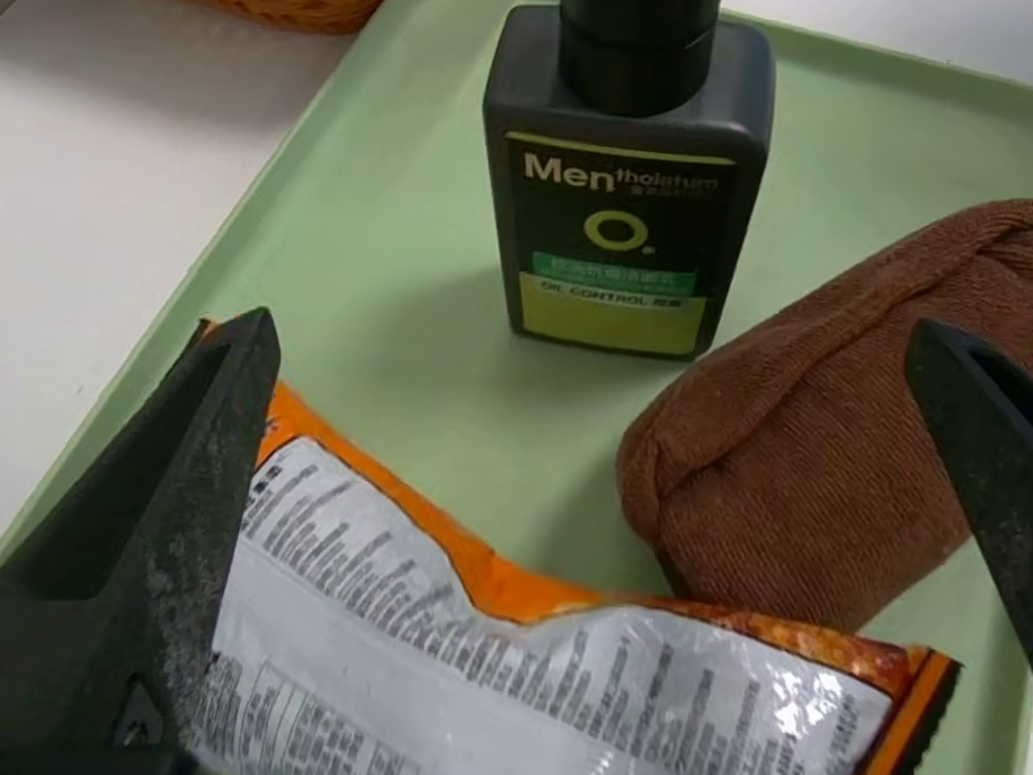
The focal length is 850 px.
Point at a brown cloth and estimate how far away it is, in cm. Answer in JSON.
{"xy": [785, 492], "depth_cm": 17.9}
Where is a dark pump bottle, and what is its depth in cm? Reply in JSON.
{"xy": [628, 85], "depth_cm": 17.1}
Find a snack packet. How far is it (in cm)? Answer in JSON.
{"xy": [442, 685], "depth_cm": 16.4}
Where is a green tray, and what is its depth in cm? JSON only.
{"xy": [354, 245], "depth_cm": 29.1}
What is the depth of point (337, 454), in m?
0.207
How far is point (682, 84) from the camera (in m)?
0.173
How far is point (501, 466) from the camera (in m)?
0.249
